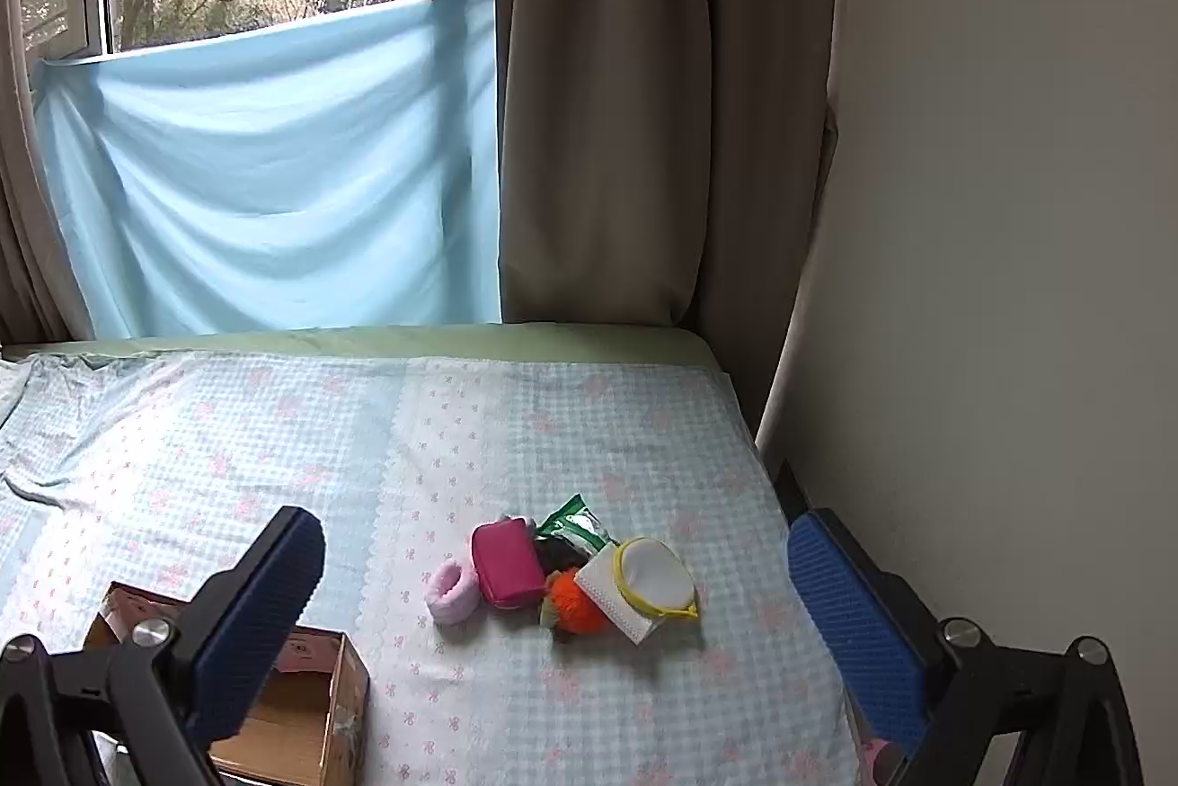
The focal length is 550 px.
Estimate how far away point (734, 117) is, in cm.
82.4
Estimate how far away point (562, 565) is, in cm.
59.6
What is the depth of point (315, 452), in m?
0.772
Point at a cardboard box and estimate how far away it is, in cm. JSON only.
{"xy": [293, 755], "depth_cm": 41.0}
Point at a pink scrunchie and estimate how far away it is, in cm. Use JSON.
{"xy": [453, 593], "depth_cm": 55.2}
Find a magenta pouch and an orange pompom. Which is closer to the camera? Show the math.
Magenta pouch: pixel (503, 549), depth ≈ 60.1 cm
Orange pompom: pixel (573, 609), depth ≈ 53.1 cm
Comparison: 53.1 < 60.1
Answer: orange pompom
